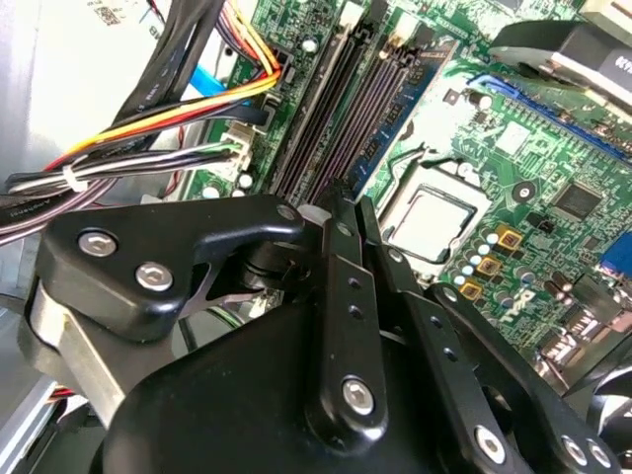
Estimate the extra distance from the camera to pixel (475, 302) compared with pixel (429, 220). Measure in centimeters. Digits only. 3.3
Estimate the extra distance from the camera to pixel (384, 305) compared with pixel (324, 304). Measure in centimeters. Digits only. 2.5
From where this photo was taken, how far away is pixel (90, 253) (centimeters)? Digits only. 7.1
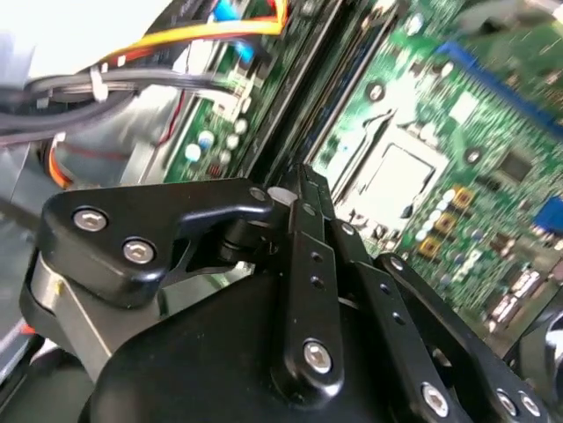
Estimate the extra distance from the camera to pixel (435, 74) compared with pixel (17, 112). Measure in centimeters. Digits only. 7.5
Estimate the extra distance from the camera to pixel (204, 39) compared with pixel (149, 260). Measure in centimeters. Digits only. 5.7
From where this photo was taken, how far away is pixel (135, 213) (centimeters)? Digits only. 8.2
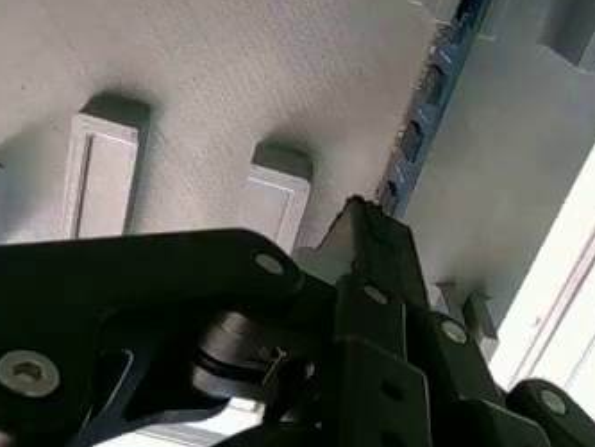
Estimate the extra distance from the camera to pixel (572, 392) compared with pixel (370, 122). Measure in centimeters. Digits only. 4.2
Estimate the extra distance from the camera to pixel (590, 131) compared with pixel (56, 278). Measure in centimeters. Digits only. 10.4
From where this photo was taken, how far away is pixel (560, 326) (centimeters)? Digits only. 22.9
